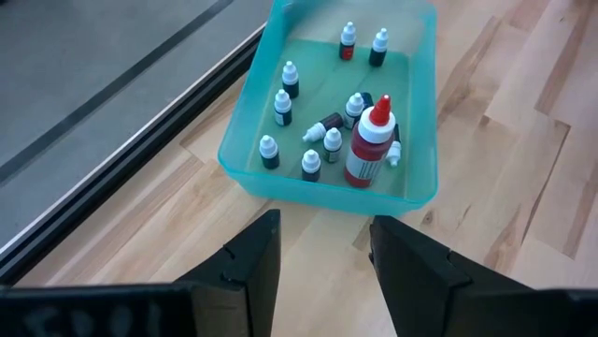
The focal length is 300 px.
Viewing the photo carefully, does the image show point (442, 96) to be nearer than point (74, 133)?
Yes

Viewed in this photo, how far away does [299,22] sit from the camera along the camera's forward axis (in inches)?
15.76

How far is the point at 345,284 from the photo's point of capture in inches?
10.79

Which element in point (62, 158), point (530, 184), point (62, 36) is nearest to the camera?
point (530, 184)

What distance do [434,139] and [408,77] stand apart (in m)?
0.15

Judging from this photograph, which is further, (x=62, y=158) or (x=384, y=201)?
(x=62, y=158)

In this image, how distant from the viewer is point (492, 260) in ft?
0.92

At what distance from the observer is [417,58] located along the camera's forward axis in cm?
37.2

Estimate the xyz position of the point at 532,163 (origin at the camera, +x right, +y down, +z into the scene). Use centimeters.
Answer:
(25.1, -0.9, 32.6)

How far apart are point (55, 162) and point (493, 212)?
1637 mm

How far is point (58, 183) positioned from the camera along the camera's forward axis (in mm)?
1274

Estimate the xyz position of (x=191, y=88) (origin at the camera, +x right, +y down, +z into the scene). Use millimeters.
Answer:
(-133, -100, 363)

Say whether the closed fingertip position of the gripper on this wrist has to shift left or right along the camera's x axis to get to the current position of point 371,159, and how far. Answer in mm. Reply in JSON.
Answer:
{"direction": "right", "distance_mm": 50}

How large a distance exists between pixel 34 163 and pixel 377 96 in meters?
1.59

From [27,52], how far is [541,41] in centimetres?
223.7

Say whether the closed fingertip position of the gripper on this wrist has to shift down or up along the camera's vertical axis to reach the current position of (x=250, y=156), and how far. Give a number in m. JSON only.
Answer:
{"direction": "up", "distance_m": 0.035}

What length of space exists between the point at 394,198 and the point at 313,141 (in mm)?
124

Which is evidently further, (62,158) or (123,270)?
(62,158)

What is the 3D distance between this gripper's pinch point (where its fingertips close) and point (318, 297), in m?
0.18

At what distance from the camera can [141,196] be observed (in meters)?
0.32

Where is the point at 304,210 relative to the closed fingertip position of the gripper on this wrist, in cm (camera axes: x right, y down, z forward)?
(-0.7, 2.0, 19.7)

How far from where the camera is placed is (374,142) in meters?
0.24

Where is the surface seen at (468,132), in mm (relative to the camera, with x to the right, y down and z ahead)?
(192, -45, 345)

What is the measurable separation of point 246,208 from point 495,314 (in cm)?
27.5

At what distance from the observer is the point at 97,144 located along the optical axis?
135.4cm

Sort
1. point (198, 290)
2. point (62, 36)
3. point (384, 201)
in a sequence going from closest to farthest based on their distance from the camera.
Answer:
point (198, 290) → point (384, 201) → point (62, 36)

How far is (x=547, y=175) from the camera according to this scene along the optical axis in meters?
0.32
